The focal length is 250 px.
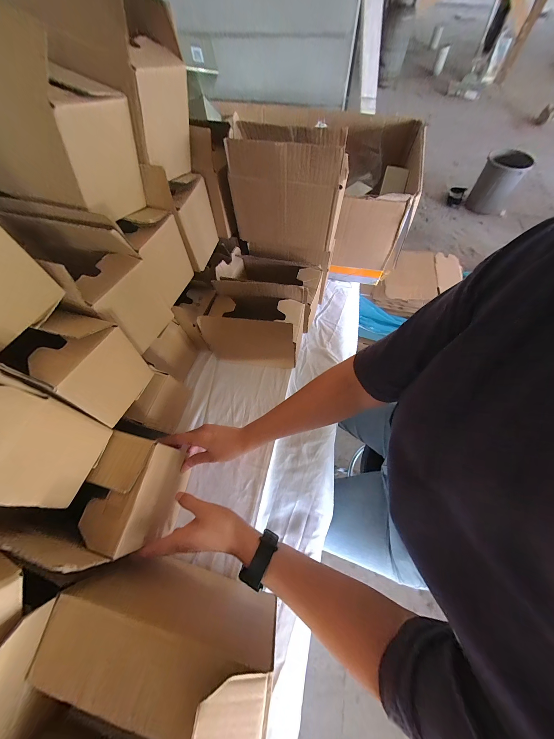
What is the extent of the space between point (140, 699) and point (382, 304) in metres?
0.979

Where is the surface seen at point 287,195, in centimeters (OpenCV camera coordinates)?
(1.7, -27.6, 39.1)

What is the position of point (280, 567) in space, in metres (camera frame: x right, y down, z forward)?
(0.004, 0.245, 0.305)

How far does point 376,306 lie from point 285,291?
570mm

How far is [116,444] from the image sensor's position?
0.332 m

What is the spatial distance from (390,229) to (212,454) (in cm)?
55.7

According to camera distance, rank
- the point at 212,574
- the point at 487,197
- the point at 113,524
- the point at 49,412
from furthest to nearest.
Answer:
1. the point at 487,197
2. the point at 212,574
3. the point at 113,524
4. the point at 49,412

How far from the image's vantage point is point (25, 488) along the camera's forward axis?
23.5 cm

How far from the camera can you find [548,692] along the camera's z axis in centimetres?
13.2

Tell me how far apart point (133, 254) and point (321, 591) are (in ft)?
1.544

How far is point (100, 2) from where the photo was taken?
23.2 centimetres

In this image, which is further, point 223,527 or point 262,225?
point 262,225

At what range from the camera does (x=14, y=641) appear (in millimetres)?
214

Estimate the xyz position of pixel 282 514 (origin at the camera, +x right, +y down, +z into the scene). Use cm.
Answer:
(1.0, 25.5, 43.6)

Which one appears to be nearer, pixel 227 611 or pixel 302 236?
pixel 227 611

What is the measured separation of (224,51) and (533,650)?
1.371 metres

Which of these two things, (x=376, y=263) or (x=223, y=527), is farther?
(x=376, y=263)

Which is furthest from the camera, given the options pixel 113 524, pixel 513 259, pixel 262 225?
pixel 262 225

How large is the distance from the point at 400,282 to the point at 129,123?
0.806 metres

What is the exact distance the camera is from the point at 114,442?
0.334 m

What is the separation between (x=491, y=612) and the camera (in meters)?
0.165

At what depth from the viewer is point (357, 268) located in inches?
24.62

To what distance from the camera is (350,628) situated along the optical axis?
26.0 cm
